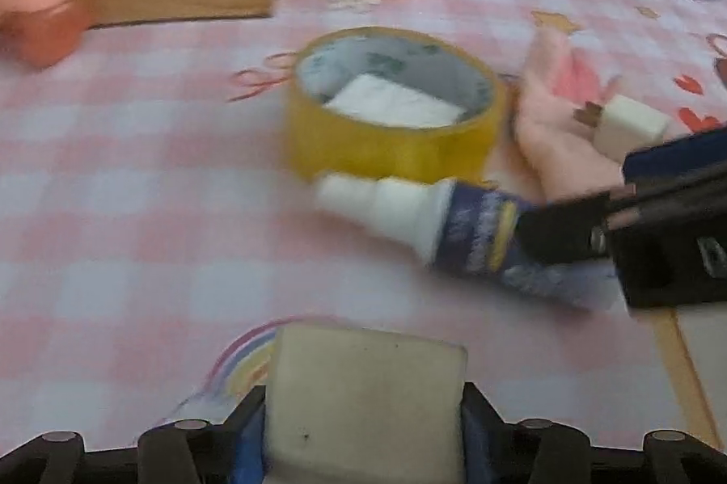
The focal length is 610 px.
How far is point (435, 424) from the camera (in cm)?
12.6
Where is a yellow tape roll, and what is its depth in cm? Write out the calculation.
Position in the image: (327, 140)
Edges: (289, 102), (506, 107)
Apparent span = √((506 − 289)² + (107 − 102)²) = 217 px
Physical span ≈ 8.6 cm
Depth = focal length × physical span ÷ apparent span = 610 × 8.6 ÷ 217 = 24.2 cm
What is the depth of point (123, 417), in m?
0.175
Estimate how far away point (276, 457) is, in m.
0.122
